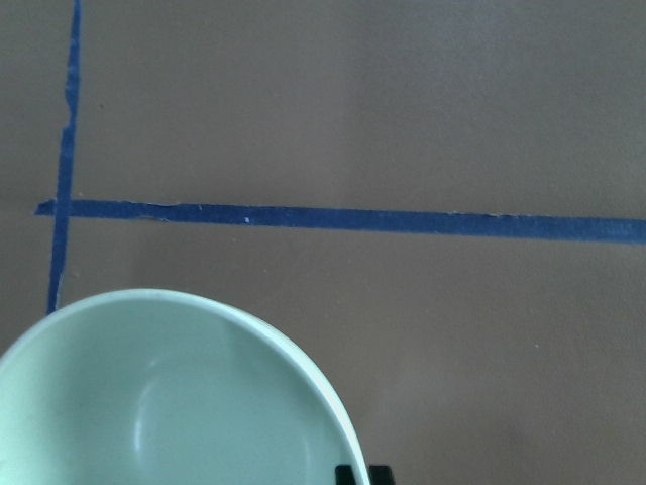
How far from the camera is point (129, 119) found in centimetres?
25.7

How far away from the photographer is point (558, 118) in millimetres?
204

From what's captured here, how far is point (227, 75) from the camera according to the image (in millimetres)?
244

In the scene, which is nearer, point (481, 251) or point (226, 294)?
point (481, 251)

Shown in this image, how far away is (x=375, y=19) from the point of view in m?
0.23

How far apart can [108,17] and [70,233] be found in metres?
0.12

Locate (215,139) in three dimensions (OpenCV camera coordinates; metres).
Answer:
(-0.057, -0.053, 0.244)

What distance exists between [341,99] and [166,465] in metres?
0.18

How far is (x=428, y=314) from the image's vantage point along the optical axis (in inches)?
8.40

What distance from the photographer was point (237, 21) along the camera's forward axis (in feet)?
0.80

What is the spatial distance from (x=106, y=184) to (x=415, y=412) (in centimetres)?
20.1

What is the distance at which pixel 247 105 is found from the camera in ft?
0.79

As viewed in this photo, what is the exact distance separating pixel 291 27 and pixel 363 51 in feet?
0.13

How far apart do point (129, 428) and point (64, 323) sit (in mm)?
54

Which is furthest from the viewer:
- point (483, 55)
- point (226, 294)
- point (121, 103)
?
point (121, 103)

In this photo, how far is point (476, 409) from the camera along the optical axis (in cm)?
20.6

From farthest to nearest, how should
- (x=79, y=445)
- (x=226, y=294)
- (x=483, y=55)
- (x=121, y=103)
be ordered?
(x=121, y=103) > (x=226, y=294) > (x=483, y=55) > (x=79, y=445)

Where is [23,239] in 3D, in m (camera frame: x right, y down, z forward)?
(-0.174, -0.001, 0.270)

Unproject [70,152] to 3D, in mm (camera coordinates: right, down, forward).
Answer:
(-145, -51, 266)

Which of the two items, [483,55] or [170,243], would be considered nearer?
[483,55]

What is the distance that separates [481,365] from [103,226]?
0.682 ft

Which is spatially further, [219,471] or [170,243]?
[170,243]

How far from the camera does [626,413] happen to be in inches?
7.57
